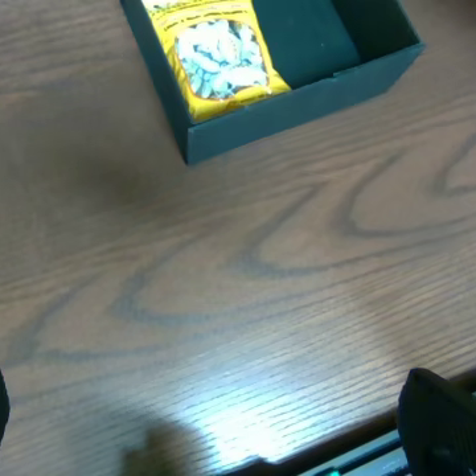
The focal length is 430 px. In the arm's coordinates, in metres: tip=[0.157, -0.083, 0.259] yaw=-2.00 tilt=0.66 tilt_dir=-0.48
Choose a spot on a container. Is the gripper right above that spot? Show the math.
Container: at (302, 101)
Where the gripper would land: (185, 344)
Offset right in the picture ≈ 0.089 m
Offset up in the picture ≈ 0.192 m
Picture right, in the arm's axes = (cos(yaw), sin(yaw)) = (cos(-2.00), sin(-2.00)) = (-0.416, -0.909)
Picture up, in the arm's axes = (-sin(yaw), cos(yaw)) = (0.909, -0.416)
Move = offset right × picture right + offset up × picture up = 0.089 × (-0.416, -0.909) + 0.192 × (0.909, -0.416) = (0.138, -0.161) m
Target = tip + move = (0.157, -0.083) + (0.138, -0.161) = (0.295, -0.244) m
Length of the move = √(0.138² + (-0.161)²) = 0.212 m
Lined up (within 0.02 m)? 0.212 ≥ 0.02, so no
